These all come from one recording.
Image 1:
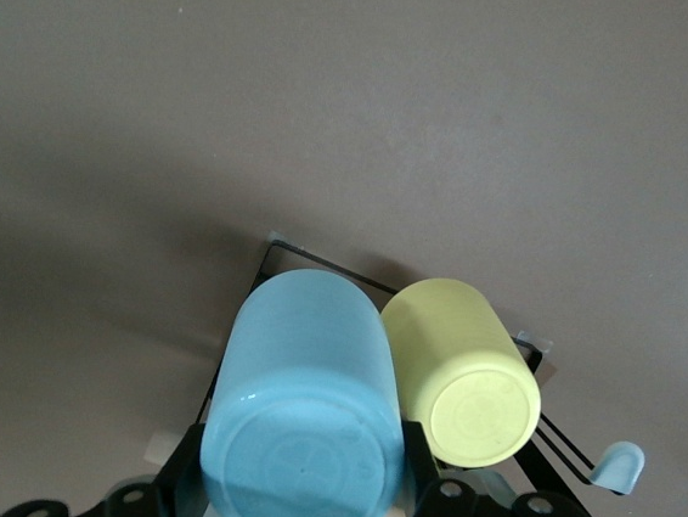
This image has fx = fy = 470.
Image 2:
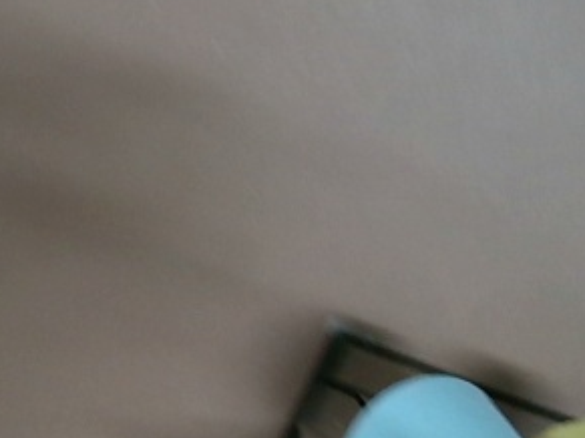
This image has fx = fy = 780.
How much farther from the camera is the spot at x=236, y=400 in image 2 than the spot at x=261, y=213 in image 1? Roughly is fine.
10 centimeters.

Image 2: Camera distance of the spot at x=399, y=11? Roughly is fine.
39 centimeters.

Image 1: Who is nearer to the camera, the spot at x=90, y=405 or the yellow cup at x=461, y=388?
The yellow cup at x=461, y=388.

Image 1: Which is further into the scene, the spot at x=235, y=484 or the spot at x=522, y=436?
The spot at x=522, y=436.

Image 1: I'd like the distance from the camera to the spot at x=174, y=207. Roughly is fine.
33 centimeters.

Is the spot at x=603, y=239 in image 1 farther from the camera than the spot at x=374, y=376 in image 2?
No.

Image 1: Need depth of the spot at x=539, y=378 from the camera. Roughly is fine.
38 centimeters.

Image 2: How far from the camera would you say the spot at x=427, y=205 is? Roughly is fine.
42 centimeters.

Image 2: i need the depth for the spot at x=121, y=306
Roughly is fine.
41 centimeters.

